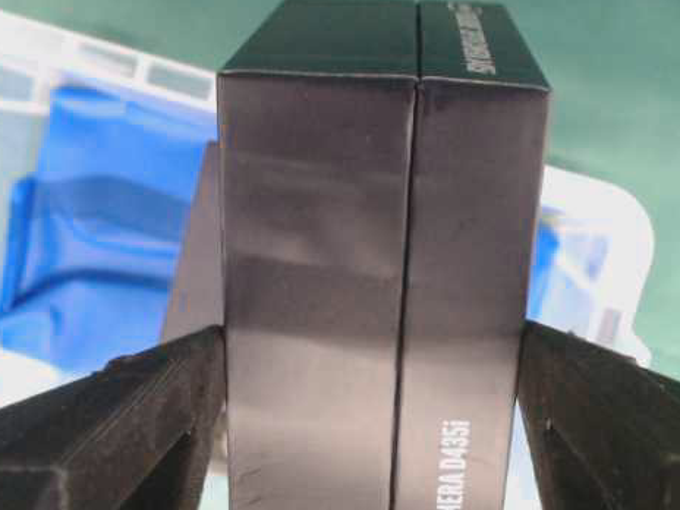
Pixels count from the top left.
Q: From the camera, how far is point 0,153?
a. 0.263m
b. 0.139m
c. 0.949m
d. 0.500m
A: d
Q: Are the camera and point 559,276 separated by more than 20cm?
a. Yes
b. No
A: a
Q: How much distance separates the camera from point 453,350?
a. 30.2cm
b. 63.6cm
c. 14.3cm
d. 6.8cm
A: c
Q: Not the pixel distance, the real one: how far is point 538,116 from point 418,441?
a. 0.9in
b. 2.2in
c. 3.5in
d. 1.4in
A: b
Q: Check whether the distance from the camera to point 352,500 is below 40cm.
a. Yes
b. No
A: a
